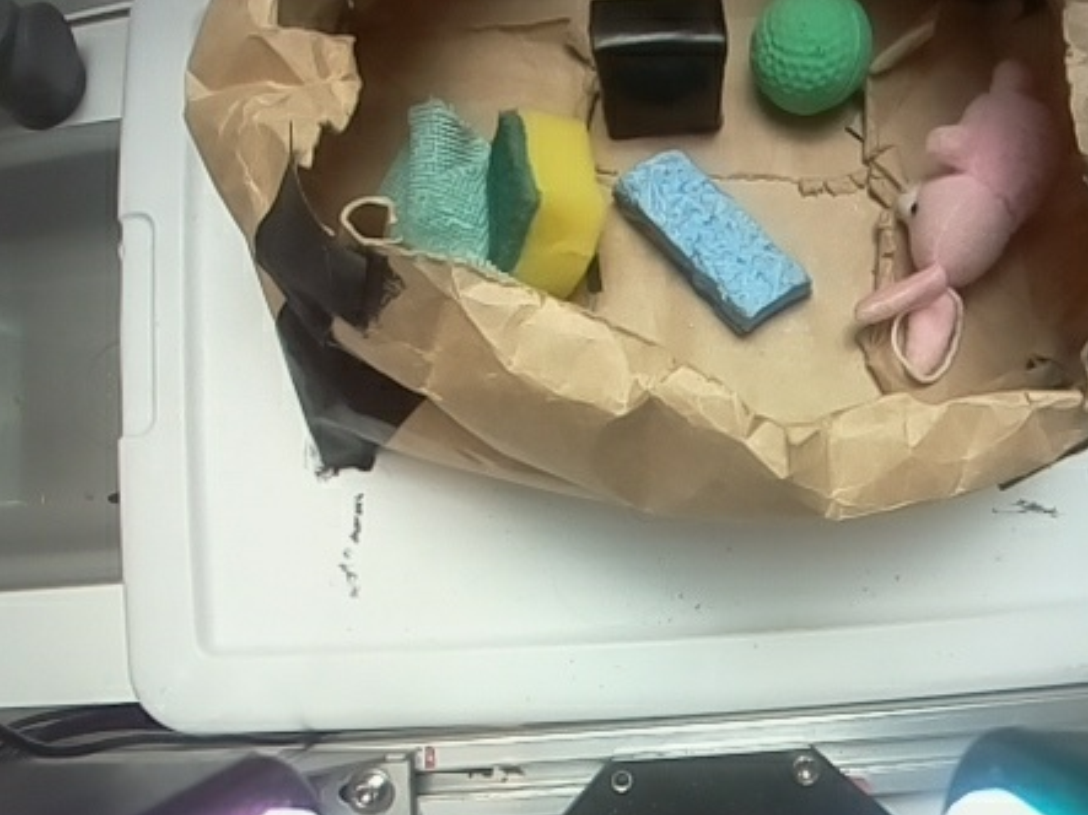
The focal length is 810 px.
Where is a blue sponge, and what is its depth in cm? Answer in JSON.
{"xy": [713, 241], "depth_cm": 27.8}
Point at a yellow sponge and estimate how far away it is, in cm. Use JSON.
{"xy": [551, 195], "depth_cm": 24.9}
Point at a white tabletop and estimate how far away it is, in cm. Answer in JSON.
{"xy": [683, 585], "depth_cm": 29.5}
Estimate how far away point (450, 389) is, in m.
0.19
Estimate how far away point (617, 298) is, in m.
0.29
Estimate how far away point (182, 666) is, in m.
0.30
